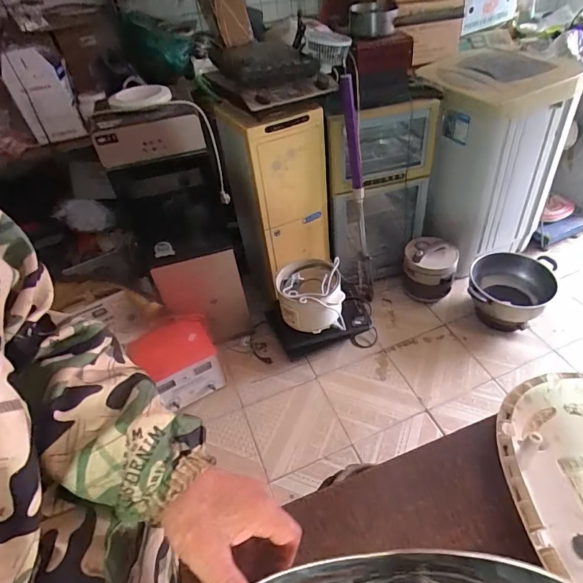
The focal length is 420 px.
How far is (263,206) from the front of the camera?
134.9 cm

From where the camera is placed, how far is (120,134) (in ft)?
3.378

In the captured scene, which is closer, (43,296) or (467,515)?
(43,296)

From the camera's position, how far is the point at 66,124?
4.822ft

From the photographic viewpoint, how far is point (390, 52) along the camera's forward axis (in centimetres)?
107.4

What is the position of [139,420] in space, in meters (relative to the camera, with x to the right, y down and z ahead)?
(-0.117, 0.101, 0.332)

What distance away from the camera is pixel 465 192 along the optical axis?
1528 mm

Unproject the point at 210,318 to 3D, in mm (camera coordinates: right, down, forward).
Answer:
(-292, 99, 1538)

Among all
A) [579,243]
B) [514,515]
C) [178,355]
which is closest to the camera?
[514,515]

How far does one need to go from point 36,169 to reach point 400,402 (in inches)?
59.56

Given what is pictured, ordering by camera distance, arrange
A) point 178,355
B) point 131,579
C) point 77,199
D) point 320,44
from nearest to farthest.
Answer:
point 131,579 < point 320,44 < point 178,355 < point 77,199

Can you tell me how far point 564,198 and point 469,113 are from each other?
799 mm

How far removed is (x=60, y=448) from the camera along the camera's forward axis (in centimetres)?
33.3

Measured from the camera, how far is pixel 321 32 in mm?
1008

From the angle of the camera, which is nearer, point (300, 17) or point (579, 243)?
point (300, 17)

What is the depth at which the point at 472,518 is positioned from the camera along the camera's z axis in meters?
0.456

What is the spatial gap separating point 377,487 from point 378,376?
0.992m

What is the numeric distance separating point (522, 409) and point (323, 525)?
29.8 cm

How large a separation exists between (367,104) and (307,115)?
21.9 centimetres

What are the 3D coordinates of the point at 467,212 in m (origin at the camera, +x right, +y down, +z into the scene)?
(0.693, -0.307, 1.595)

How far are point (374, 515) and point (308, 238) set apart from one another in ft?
3.550

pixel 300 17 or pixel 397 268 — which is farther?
pixel 397 268

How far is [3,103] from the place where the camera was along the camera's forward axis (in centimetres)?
144.5
